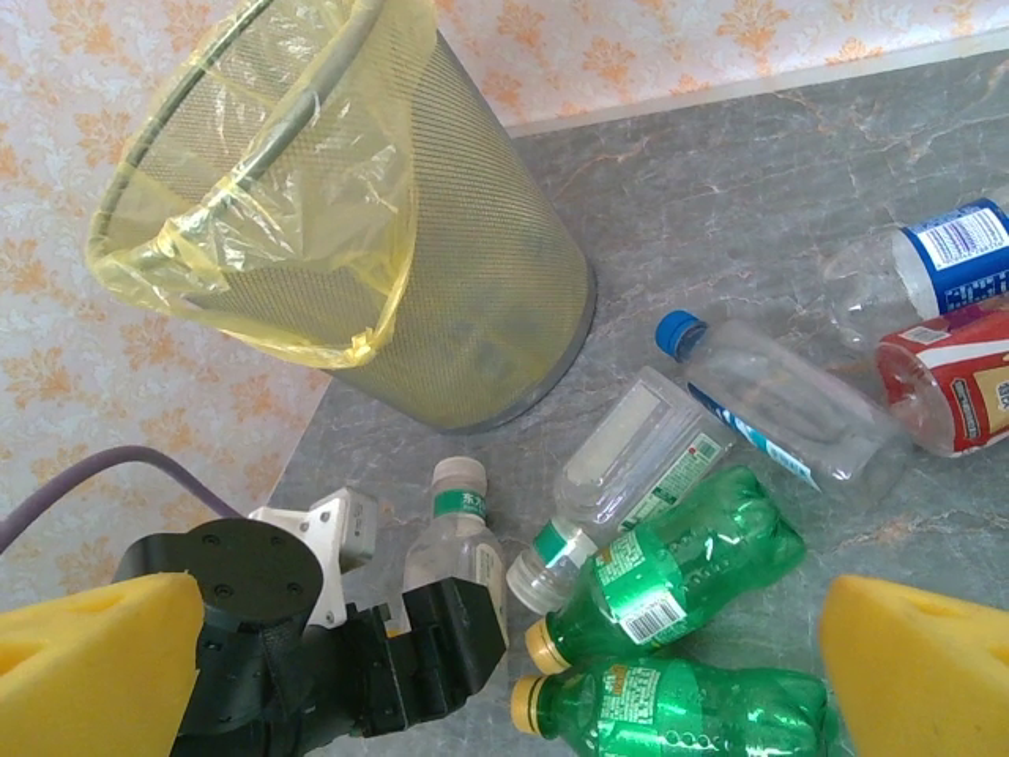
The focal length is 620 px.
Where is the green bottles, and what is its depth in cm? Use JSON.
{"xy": [678, 576], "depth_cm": 31.1}
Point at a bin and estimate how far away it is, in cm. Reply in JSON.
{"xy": [473, 314], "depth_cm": 40.7}
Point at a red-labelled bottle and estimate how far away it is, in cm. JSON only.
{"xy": [962, 371], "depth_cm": 27.2}
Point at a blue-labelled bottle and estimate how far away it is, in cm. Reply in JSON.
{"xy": [954, 253], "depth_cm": 31.0}
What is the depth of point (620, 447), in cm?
35.8
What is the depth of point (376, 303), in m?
0.358
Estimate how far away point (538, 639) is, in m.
0.347
